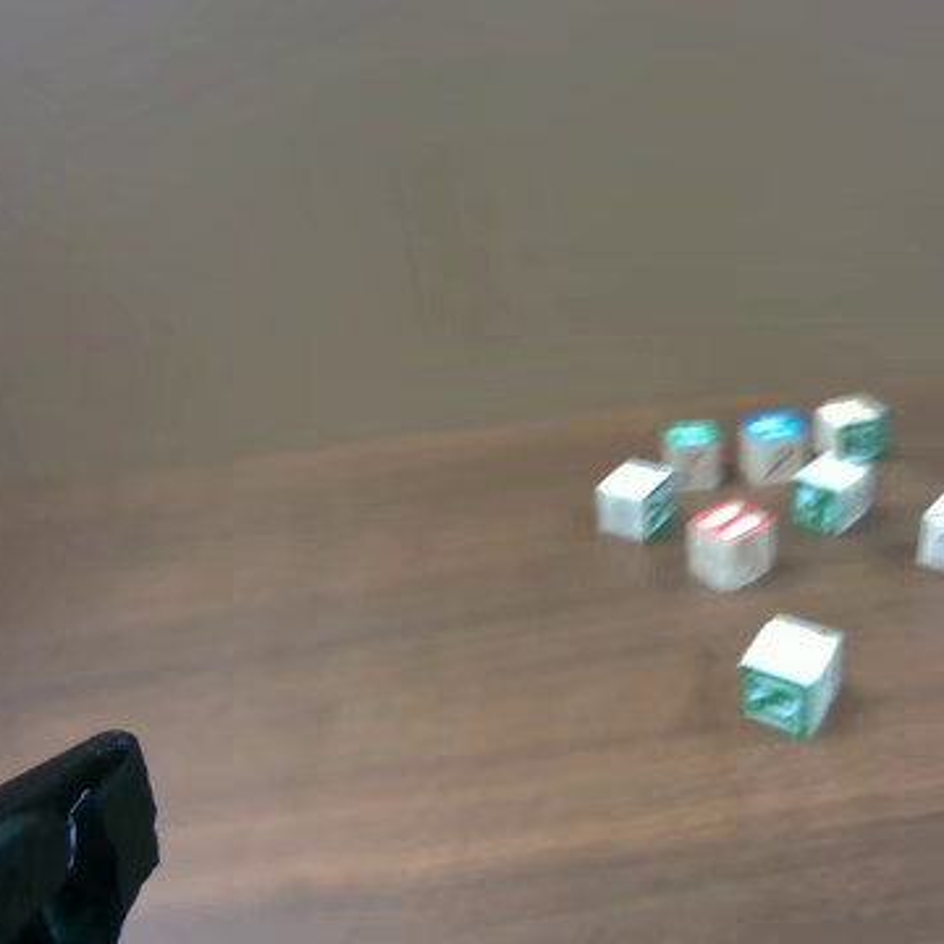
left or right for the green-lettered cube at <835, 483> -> right
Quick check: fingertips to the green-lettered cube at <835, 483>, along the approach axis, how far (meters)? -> 0.334 meters
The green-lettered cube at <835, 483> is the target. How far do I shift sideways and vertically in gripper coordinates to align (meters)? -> right 0.139 meters, then down 0.131 meters
